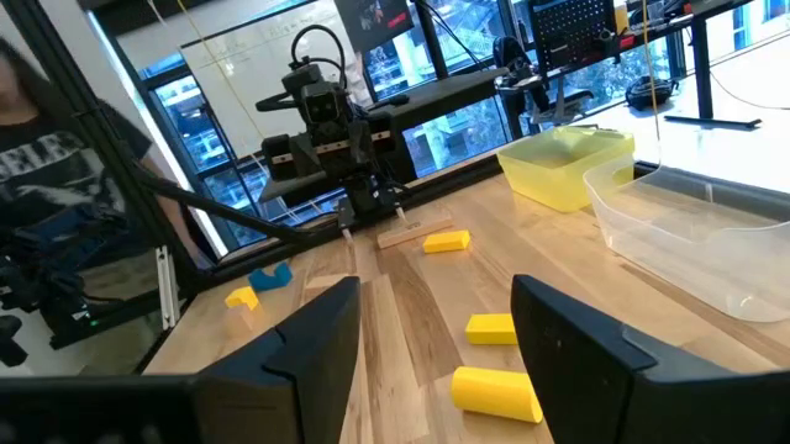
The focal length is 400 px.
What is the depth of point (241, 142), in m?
3.01
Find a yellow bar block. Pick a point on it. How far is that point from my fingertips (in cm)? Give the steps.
Where the fingertips would meet: pixel (440, 291), depth ≈ 10.9 cm
Yellow bar block: pixel (451, 241), depth ≈ 55.0 cm
Ahead = object depth - fingertip depth = 55.0 - 10.9 = 44.1 cm
Right of the fingertips ≈ 5.7 cm
Down from the fingertips ≈ 0.6 cm
Distance = sqrt(ahead^2 + right^2 + down^2) = sqrt(44.1^2 + 5.7^2 + 0.6^2) = 44.5 cm
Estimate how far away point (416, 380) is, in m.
0.35
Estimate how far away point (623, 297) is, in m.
0.35
